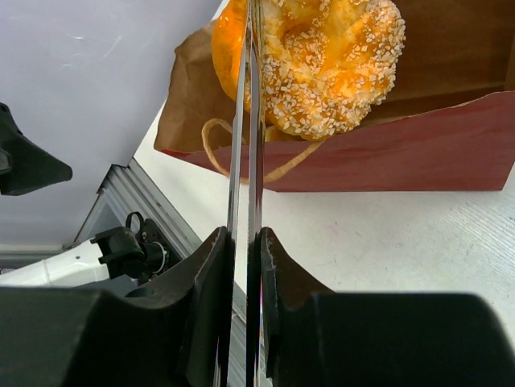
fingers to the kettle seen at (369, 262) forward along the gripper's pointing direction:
Not found.
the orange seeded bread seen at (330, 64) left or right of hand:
Right.
